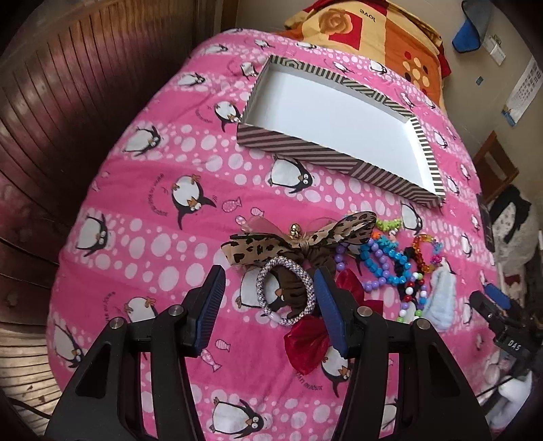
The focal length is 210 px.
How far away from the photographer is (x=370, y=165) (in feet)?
0.741

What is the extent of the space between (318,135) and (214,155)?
0.148m

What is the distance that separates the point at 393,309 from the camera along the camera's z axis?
0.660ft

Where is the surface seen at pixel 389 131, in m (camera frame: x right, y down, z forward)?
(0.234, -0.176, 0.328)

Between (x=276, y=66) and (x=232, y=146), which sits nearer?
(x=232, y=146)

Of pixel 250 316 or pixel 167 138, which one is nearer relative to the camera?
pixel 250 316

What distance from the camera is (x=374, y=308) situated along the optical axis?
0.180 meters

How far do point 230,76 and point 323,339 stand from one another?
0.393 m

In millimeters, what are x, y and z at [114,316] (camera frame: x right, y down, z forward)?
(-145, 88, 143)

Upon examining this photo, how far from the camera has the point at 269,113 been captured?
0.889 ft

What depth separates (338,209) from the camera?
0.234 m

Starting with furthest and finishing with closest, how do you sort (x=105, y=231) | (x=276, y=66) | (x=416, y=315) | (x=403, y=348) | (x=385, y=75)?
(x=385, y=75) > (x=276, y=66) > (x=416, y=315) > (x=105, y=231) > (x=403, y=348)

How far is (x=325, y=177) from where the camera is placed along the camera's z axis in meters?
0.248

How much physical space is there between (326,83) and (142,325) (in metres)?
0.440

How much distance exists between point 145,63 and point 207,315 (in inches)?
21.60

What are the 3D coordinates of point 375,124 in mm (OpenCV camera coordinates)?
(199, -183, 323)

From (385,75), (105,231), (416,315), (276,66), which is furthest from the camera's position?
(385,75)

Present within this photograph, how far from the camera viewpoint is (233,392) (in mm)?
142

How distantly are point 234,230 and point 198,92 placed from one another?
0.726ft

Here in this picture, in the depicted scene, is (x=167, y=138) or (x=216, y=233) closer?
(x=216, y=233)

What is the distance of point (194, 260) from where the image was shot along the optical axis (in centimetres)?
18.2

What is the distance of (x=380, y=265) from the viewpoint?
8.60 inches

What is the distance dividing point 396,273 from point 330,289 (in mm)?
179
